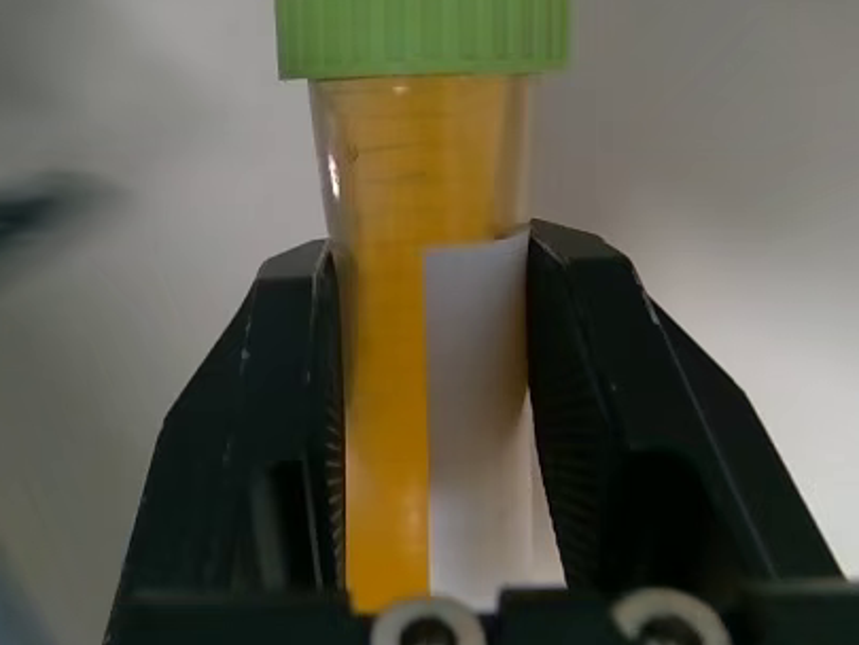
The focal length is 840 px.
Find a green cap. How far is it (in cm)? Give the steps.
Location: (412, 11)
Edges: (276, 19), (569, 11)
Span in the image = sqrt((569 - 276)^2 + (19 - 11)^2) = 293 px
Real span ≈ 3.0 cm
Distance = focal length * real span / span in the image = 840 * 3.0 / 293 = 8.6 cm
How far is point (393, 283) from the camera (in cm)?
8.9
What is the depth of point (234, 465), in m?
0.065
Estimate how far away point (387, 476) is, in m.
0.094
